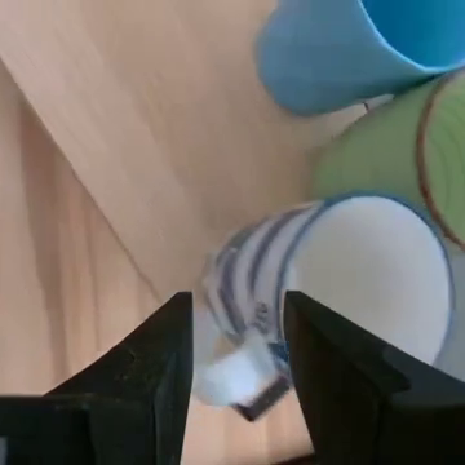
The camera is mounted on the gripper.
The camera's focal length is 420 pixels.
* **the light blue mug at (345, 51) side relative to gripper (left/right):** Right
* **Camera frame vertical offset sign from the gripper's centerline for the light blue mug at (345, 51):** Up
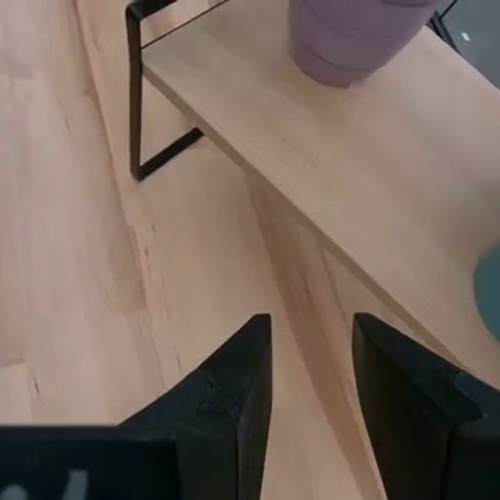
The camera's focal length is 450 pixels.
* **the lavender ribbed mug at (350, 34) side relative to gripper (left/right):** Right
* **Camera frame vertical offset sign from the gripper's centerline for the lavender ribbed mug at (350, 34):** Up
